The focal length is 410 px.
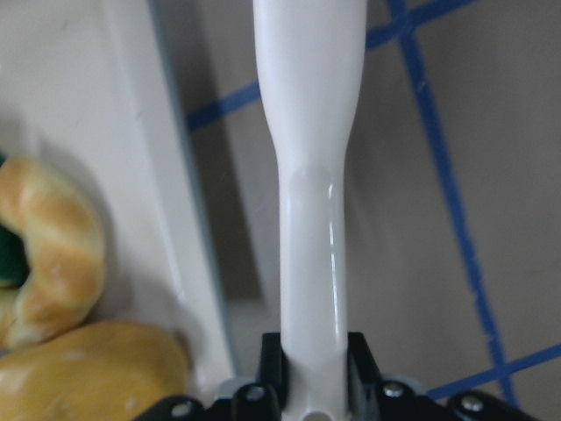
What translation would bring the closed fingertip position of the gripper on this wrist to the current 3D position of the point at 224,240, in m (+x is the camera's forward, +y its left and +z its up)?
(0.104, 0.050, 0.039)

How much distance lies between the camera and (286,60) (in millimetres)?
138

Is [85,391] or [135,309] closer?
[85,391]

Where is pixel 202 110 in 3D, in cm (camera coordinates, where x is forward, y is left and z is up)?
(24.3, 5.0, 5.8)

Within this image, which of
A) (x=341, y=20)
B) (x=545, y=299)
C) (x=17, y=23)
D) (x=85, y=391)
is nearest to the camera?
(x=341, y=20)

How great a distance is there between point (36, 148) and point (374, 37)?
0.696 ft

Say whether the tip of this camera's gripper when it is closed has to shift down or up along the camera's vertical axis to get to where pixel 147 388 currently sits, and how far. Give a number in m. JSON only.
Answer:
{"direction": "down", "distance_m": 0.035}

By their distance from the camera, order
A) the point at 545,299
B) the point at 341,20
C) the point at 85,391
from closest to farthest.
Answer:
the point at 341,20
the point at 85,391
the point at 545,299

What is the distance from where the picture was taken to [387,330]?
0.28 m

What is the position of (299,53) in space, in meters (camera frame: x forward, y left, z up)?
(0.137, -0.005, 0.052)

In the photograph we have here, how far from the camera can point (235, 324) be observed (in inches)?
10.96

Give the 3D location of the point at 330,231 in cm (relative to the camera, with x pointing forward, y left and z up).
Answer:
(13.9, -1.5, -0.8)

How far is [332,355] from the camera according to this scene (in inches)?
5.32

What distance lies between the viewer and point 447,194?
0.838ft

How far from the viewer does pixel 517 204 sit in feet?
0.84

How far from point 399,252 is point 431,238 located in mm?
23

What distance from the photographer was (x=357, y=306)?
0.901 feet

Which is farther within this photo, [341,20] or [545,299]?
[545,299]

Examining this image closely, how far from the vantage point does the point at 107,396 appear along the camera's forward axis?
0.21m

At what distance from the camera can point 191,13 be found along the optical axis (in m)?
0.23

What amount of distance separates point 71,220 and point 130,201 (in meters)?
0.04

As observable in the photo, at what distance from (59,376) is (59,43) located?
0.18m

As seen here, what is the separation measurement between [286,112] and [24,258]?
0.19 meters

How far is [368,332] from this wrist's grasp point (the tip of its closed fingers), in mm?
131

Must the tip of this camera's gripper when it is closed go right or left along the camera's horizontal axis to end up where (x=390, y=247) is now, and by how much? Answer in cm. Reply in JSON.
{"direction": "right", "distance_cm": 5.7}

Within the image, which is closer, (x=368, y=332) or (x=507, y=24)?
(x=507, y=24)

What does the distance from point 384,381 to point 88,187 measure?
210 millimetres
